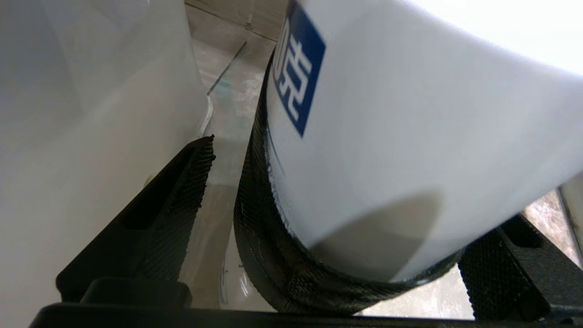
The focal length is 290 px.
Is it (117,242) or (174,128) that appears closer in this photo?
(117,242)

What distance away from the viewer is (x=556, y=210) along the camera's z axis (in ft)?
1.031

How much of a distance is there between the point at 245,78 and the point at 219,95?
0.048 meters

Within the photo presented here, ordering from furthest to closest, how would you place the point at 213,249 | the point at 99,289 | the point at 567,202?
the point at 567,202, the point at 213,249, the point at 99,289

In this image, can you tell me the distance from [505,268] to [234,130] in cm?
28.1

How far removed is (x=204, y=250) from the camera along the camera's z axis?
240 millimetres

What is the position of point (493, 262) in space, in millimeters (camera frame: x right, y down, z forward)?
(57, 28, 81)

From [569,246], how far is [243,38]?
456mm

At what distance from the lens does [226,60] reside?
0.384 meters

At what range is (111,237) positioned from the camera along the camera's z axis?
0.238 ft

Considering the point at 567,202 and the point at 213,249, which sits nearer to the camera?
the point at 213,249

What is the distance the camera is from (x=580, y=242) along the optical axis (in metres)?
0.294

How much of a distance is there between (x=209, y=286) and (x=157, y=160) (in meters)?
0.107

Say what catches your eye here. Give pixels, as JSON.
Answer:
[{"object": "white bottle", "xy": [410, 150]}]

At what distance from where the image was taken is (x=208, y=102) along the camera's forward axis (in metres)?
0.324

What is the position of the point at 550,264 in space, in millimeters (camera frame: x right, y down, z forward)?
(65, 25, 72)

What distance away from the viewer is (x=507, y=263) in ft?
0.245

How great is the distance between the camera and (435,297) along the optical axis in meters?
0.262
